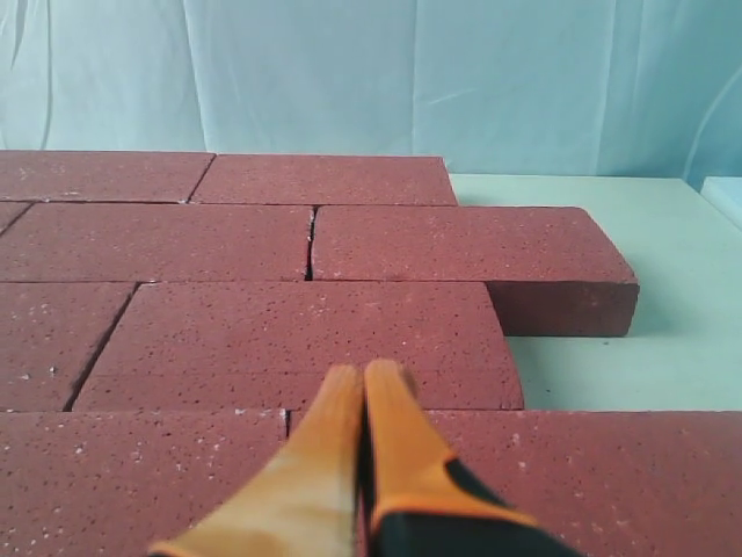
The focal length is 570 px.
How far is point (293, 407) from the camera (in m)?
0.295
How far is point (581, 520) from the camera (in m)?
0.245
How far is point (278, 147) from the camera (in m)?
0.714
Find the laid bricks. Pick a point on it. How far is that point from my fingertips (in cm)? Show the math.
Where the fingertips would meet: at (366, 406), depth ≈ 12.0 cm
Laid bricks: at (303, 331), depth ≈ 34.7 cm
Ahead = object depth − fingertip depth = 34.7 − 12.0 = 22.7 cm
Right of the fingertips ≈ -4.0 cm
Down from the fingertips ≈ 1.5 cm
Total distance = √(ahead² + right² + down²) = √(22.7² + (-4.0)² + 1.5²) = 23.1 cm
